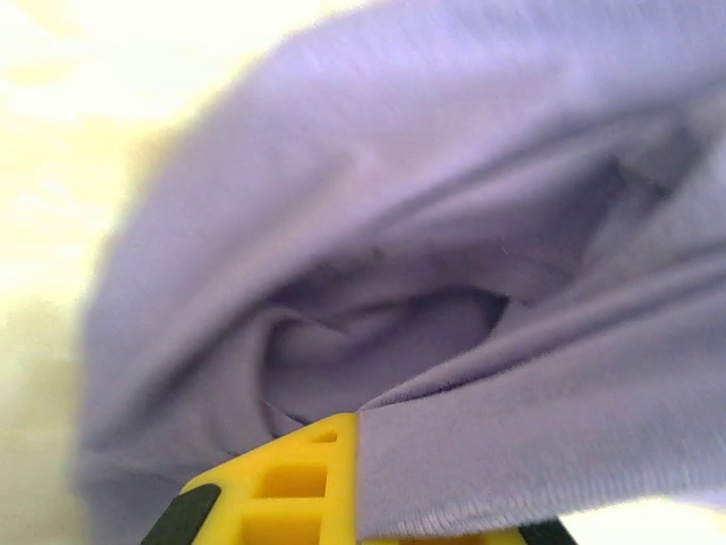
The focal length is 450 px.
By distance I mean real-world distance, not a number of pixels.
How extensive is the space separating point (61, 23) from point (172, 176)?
123mm

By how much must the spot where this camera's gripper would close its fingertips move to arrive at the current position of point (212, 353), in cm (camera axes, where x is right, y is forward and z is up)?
(-4.8, 5.5, 0.8)

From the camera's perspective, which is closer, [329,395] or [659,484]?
[659,484]

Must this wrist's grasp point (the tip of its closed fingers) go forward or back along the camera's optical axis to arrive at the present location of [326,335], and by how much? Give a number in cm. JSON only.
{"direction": "forward", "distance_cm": 6.5}

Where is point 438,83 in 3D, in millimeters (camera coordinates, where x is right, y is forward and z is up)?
(31, 164, 71)

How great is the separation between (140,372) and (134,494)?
3.8 centimetres

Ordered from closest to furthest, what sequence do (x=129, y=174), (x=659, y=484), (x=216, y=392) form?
(x=659, y=484)
(x=216, y=392)
(x=129, y=174)

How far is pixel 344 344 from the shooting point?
0.526 ft

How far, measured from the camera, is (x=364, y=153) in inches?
6.40

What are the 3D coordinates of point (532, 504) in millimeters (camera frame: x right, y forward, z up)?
(21, 53, -27)

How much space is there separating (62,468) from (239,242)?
0.094 m

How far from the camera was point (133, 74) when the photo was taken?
0.213 m

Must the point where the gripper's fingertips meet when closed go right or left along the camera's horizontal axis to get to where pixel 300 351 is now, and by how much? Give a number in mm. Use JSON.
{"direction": "left", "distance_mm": 20}

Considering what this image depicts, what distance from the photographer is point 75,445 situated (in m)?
0.144

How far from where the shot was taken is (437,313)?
171mm

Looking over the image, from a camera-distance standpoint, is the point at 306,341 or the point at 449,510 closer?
the point at 449,510

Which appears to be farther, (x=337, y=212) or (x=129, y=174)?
(x=129, y=174)

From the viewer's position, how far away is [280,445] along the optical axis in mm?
77

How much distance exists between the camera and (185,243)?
0.155 m

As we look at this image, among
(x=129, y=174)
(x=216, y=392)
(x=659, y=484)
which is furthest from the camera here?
(x=129, y=174)

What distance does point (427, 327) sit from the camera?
0.168m

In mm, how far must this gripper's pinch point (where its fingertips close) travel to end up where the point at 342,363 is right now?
66

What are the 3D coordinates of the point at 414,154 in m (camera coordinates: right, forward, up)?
(0.021, 0.161, 0.044)

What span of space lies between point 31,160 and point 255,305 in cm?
11.9

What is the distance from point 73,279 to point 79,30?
132 millimetres

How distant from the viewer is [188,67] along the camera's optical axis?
0.225 m

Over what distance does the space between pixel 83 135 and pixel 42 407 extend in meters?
0.115
